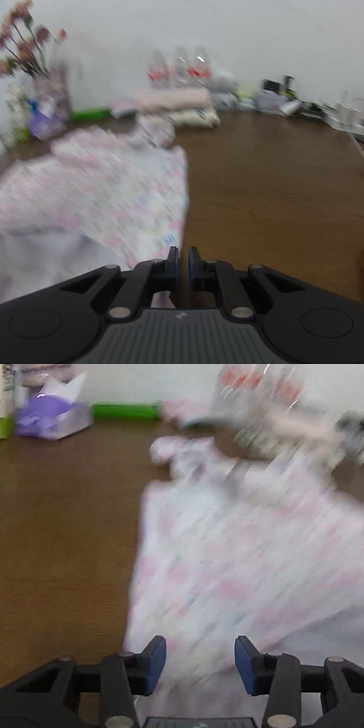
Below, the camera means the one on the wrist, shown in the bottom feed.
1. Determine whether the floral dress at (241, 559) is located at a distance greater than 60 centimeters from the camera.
No.
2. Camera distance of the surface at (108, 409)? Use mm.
About 587 millimeters.
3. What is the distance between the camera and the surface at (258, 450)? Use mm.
About 490 millimeters.
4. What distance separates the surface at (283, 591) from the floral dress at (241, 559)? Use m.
Estimated: 0.049 meters.
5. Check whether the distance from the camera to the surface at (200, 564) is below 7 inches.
No.
